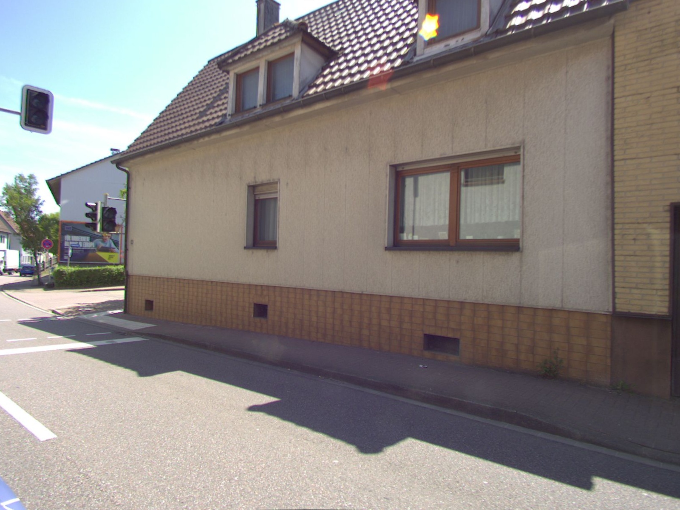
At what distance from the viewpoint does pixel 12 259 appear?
57326 mm

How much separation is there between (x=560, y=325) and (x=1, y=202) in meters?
33.8

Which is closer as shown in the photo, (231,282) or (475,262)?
(475,262)

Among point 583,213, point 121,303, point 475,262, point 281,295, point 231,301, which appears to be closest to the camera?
point 583,213

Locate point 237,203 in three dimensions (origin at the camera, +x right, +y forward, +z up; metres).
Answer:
(-2.34, 9.53, 1.15)

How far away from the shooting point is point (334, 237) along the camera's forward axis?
7867mm

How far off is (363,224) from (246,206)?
3.21m

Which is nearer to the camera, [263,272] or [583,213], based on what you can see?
[583,213]

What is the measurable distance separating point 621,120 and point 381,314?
13.6 ft

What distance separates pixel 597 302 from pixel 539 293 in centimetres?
64

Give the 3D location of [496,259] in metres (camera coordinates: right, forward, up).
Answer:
(2.18, 6.10, -0.06)

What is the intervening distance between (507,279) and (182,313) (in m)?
8.11

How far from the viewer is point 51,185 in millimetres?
28137

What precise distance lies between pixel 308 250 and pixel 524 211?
3912 millimetres

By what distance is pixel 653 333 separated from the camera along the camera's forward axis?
198 inches

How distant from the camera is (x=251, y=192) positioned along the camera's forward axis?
31.0ft

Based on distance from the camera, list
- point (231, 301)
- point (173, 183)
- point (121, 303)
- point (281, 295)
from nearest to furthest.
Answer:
1. point (281, 295)
2. point (231, 301)
3. point (173, 183)
4. point (121, 303)

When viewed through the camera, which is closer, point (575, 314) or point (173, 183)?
point (575, 314)

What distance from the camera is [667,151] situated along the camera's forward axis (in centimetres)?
497

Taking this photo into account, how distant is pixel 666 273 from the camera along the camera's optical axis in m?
4.93

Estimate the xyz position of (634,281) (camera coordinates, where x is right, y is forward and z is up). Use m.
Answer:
(3.37, 5.10, -0.29)

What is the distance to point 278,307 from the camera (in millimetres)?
8749

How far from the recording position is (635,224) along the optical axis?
514 centimetres
